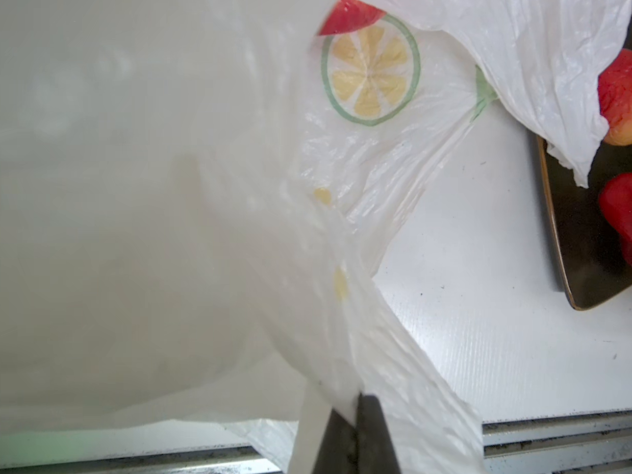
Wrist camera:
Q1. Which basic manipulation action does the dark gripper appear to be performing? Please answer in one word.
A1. Grasping

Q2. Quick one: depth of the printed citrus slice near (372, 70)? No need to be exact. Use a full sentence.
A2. The depth of the printed citrus slice near (372, 70) is 207 millimeters.

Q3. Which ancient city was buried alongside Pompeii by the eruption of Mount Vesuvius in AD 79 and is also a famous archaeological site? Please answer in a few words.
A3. Herculaneum

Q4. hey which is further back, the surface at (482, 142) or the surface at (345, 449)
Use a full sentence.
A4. Out of the surface at (482, 142) and the surface at (345, 449), the one further from the camera is the surface at (482, 142).

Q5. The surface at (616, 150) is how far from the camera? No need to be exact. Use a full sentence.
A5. By my estimate, the surface at (616, 150) is 257 millimeters from the camera.

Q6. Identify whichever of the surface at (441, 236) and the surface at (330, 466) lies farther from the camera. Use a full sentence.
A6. Measured from the camera, the farther of the surface at (441, 236) and the surface at (330, 466) is the surface at (441, 236).

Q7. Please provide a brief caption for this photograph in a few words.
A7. Gripper holding a thin plastic bag

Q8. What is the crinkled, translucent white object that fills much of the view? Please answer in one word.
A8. Bag

